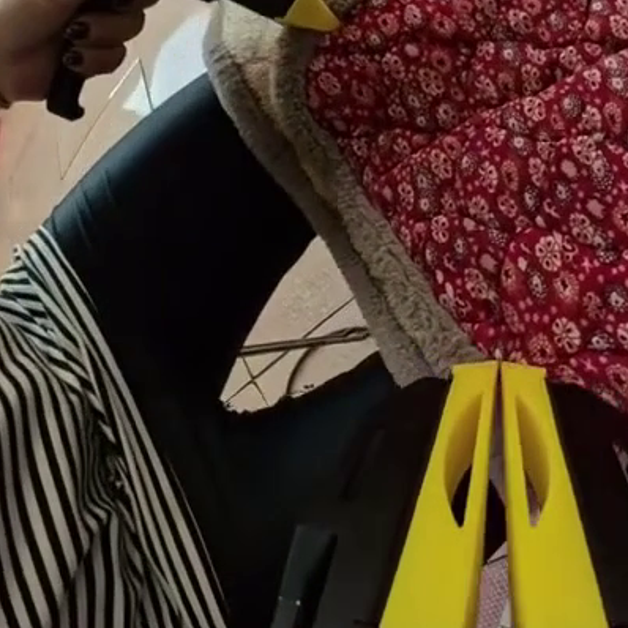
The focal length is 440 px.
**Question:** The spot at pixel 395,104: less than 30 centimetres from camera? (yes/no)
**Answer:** yes

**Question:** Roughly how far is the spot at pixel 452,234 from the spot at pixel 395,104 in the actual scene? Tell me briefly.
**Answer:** roughly 7.9 centimetres

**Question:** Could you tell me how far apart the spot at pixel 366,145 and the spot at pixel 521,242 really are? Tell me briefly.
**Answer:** About 10.5 centimetres.

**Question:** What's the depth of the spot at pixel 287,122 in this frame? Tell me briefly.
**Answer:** 25.7 centimetres from the camera.

